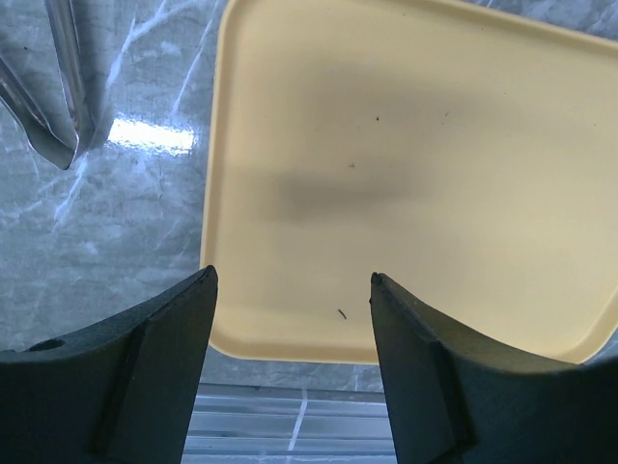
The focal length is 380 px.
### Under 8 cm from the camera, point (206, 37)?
No

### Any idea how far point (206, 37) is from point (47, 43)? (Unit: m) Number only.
0.069

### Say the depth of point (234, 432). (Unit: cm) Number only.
30.1

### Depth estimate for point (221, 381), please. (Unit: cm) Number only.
27.5

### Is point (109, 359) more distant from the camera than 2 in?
Yes

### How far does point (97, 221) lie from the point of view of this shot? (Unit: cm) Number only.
20.7

